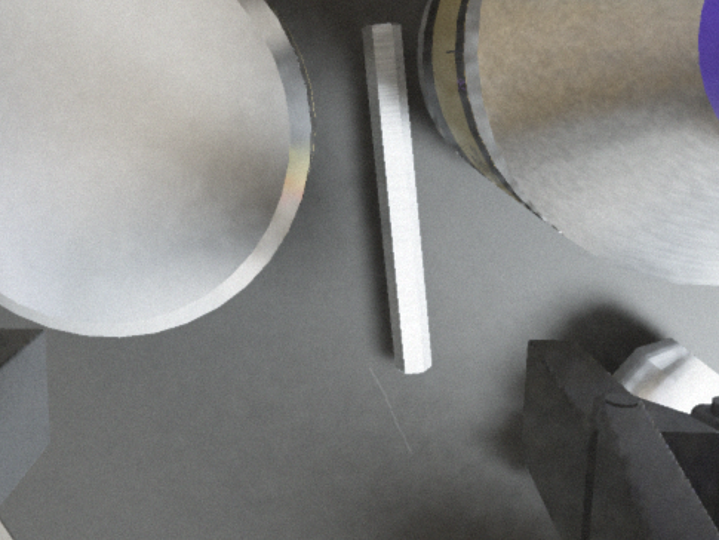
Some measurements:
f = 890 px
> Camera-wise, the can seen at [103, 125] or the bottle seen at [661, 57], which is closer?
the bottle
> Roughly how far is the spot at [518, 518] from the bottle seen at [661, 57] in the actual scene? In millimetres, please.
Just about 162 mm.
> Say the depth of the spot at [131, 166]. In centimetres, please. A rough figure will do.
It's roughly 17 cm from the lens.
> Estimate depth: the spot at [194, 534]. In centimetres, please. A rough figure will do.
23 cm.
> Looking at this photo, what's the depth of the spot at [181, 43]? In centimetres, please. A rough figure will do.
Maybe 17 cm.
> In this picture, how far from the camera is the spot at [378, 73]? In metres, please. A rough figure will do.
0.20 m from the camera.
